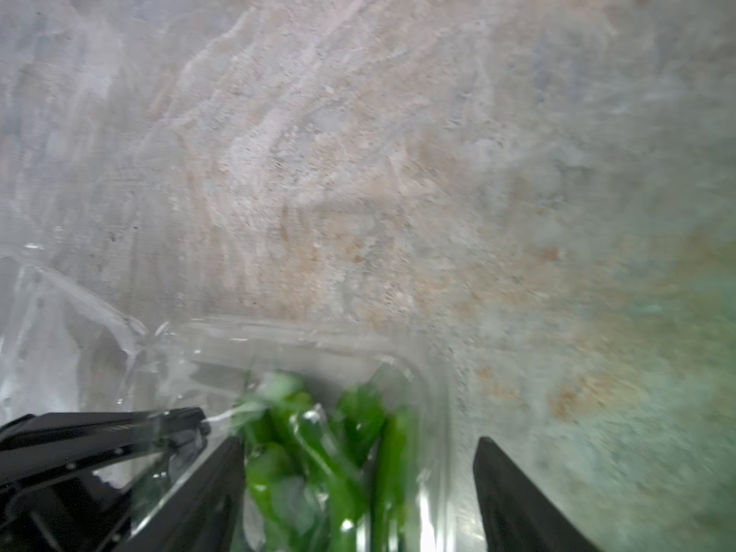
### Distance the end effector must still advance to come level with the pepper near <397, 521>? In inches, please.
0.4 inches

### How far must the arm move sideways so the gripper is aligned with the pepper near <397, 521>? In inches, please.
Right by 0.5 inches

### gripper cam: up or down to line up with the pepper near <397, 521>?
[a] down [b] up
a

